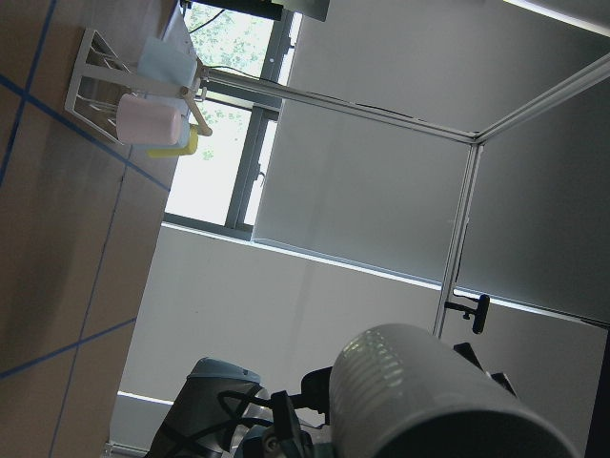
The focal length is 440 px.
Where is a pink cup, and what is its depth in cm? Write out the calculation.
Pixel: (145, 121)
Opposite edges: (116, 118), (180, 121)
Apparent span = √((180 - 116)² + (121 - 118)²) = 64 px
Physical span ≈ 9.2 cm
Depth = focal length · physical span / apparent span = 440 · 9.2 / 64 = 63.2 cm
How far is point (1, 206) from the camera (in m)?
0.57
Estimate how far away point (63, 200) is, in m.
0.73
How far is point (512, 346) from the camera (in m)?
2.57
